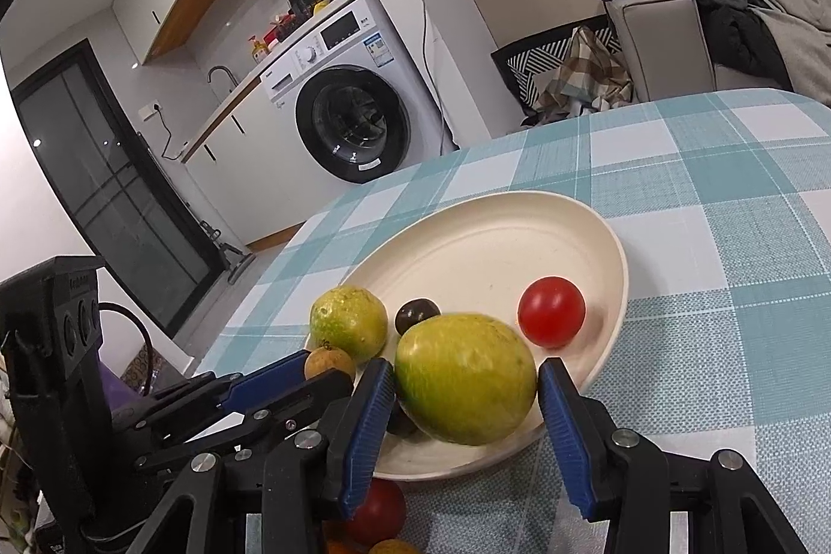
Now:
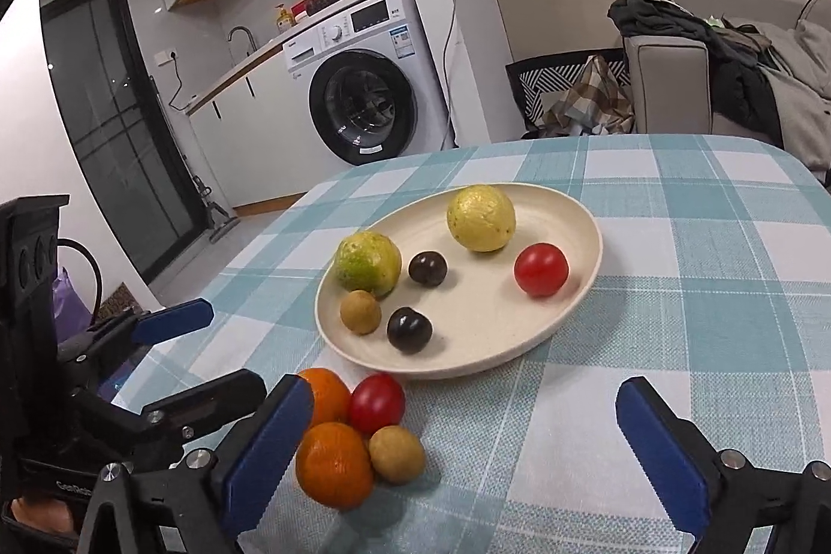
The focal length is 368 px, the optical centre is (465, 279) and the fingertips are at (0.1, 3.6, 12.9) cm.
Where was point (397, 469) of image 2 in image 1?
out of view
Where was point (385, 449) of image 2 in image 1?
out of view
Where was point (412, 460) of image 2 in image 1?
out of view
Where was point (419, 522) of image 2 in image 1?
out of view
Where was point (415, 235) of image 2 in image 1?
[405, 275]
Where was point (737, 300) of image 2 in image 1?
[801, 309]
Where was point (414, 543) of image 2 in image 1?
out of view
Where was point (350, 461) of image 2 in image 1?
out of view
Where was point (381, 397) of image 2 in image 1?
[377, 503]
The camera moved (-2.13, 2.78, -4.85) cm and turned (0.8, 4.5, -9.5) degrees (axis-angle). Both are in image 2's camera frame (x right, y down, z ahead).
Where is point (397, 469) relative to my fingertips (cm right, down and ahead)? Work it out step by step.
In image 1: out of view, so can't triangulate
Estimated depth: about 14.0 cm
Right of the camera: about -2.9 cm
Down from the camera: about 8.1 cm
Offset = (right, down, depth) - fingertips = (-2.9, 8.1, 14.0) - (0.1, 3.6, 12.9) = (-3.0, 4.5, 1.1) cm
If I closed now, would that point be between the fingertips? no
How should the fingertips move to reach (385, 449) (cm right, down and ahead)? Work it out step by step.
In image 1: out of view, so can't triangulate
Estimated depth: about 14.3 cm
Right of the camera: about -3.4 cm
Down from the camera: about 7.3 cm
Offset = (right, down, depth) - fingertips = (-3.4, 7.3, 14.3) - (0.1, 3.6, 12.9) = (-3.5, 3.7, 1.4) cm
If I closed now, would that point be between the fingertips? no
